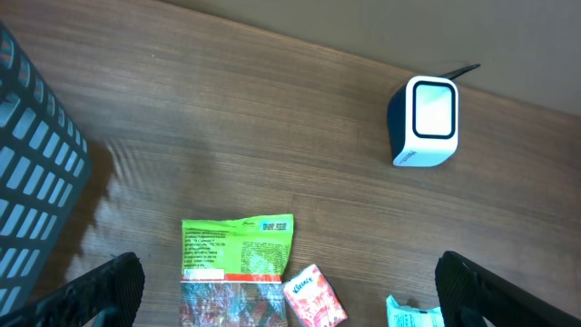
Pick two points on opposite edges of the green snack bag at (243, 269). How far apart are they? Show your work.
Physical size ≈ 12.1 cm
Endpoints: (181, 268), (282, 271)
Size in pixels = √((282 - 181)² + (271 - 268)²) = 101 px
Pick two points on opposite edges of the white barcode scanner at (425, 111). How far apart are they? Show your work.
Physical size ≈ 10.5 cm
Endpoints: (389, 101), (457, 120)
Size in pixels = √((457 - 389)² + (120 - 101)²) = 71 px
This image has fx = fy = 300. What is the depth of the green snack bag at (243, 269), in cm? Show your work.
Distance = focal length × physical size / size in pixels = 300 × 12.1 / 101 = 35.9 cm
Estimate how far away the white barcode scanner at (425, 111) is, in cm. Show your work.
Distance = focal length × physical size / size in pixels = 300 × 10.5 / 71 = 44.4 cm
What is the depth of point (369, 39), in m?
0.505
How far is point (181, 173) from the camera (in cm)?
41.0
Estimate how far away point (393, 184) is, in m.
0.466
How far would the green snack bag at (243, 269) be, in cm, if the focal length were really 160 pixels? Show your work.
Distance = focal length × physical size / size in pixels = 160 × 12.1 / 101 = 19.2 cm
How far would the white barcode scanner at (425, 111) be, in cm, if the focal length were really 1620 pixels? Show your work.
Distance = focal length × physical size / size in pixels = 1620 × 10.5 / 71 = 239.6 cm
